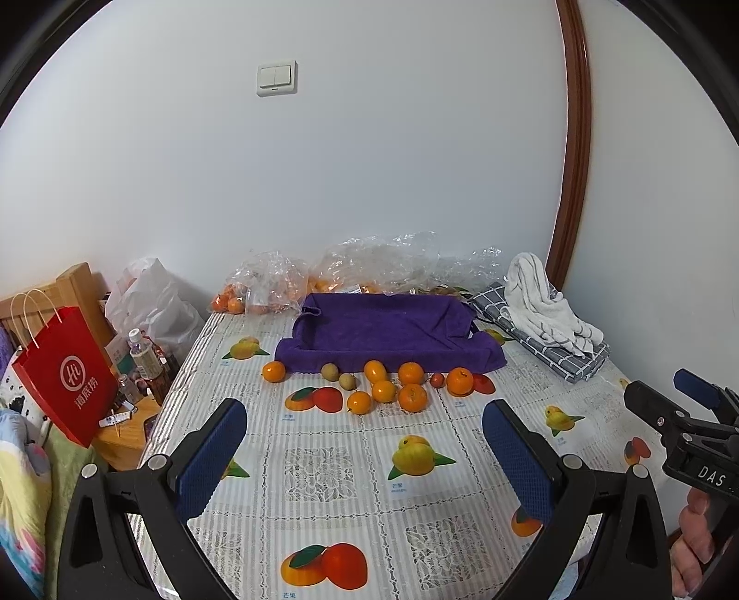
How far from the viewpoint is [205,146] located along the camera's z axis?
19.21 inches

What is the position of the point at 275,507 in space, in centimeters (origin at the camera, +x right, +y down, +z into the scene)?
(-9.9, 20.2, 24.8)

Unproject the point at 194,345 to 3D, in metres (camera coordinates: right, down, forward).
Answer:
(-0.336, 0.050, 0.483)

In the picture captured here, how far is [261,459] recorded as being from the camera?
29.9cm

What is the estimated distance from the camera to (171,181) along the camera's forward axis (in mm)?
513

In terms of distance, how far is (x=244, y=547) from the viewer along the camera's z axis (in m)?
0.200

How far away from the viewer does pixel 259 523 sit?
0.228m

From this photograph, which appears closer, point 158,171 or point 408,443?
point 408,443

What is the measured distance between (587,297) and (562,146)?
450 millimetres

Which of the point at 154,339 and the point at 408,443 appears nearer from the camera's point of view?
the point at 408,443

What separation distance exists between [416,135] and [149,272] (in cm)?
67.1

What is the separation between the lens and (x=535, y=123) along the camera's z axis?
521 mm

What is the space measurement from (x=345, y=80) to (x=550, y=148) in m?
0.573

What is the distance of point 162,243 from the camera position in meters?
0.594

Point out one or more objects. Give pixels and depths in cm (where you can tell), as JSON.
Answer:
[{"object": "red paper bag", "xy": [65, 374]}, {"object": "small red fruit", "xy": [437, 380], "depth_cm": 42.0}, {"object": "purple towel-lined tray", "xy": [388, 333], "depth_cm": 54.5}]

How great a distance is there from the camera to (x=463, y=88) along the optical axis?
0.475 metres

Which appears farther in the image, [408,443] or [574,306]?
[574,306]

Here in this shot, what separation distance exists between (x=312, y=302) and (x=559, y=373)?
0.513 metres
